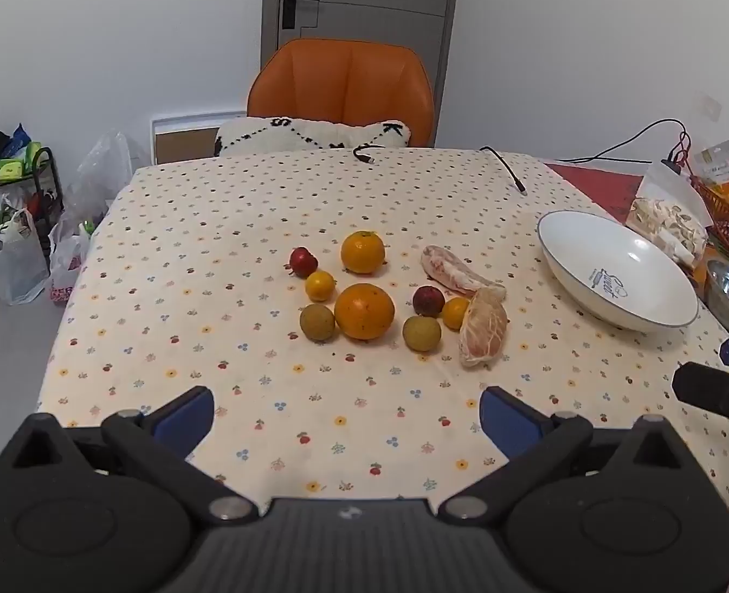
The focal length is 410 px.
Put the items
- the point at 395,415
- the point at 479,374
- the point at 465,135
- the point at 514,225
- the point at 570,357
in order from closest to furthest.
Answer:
the point at 395,415, the point at 479,374, the point at 570,357, the point at 514,225, the point at 465,135

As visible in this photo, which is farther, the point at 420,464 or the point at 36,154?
the point at 36,154

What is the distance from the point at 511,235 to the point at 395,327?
0.23 meters

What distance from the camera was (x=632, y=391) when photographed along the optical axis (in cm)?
27.8

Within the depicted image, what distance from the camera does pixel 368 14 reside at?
147.9 centimetres

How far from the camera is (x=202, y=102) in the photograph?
59.64 inches

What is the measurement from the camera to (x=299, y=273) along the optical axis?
34.6 centimetres

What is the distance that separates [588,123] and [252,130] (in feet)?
3.30

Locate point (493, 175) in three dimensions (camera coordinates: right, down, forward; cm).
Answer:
(20.7, -19.2, 60.2)

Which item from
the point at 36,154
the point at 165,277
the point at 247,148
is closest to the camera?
the point at 165,277

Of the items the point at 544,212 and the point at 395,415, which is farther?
the point at 544,212

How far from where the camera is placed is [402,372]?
279 millimetres

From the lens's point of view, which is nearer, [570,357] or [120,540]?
[120,540]

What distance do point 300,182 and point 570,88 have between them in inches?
43.11

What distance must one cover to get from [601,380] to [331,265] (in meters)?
0.26

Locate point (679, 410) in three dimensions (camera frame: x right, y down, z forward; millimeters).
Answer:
(277, 100, 263)

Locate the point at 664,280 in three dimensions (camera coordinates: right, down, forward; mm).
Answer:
(358, -19, 384)

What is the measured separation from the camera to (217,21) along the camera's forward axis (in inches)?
51.67

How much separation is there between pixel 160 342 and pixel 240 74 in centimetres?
162.0

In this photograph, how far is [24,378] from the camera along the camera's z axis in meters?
1.01

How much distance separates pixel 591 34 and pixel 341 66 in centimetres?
80.7

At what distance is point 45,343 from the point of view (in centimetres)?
113.5

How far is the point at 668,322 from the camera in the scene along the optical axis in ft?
1.08
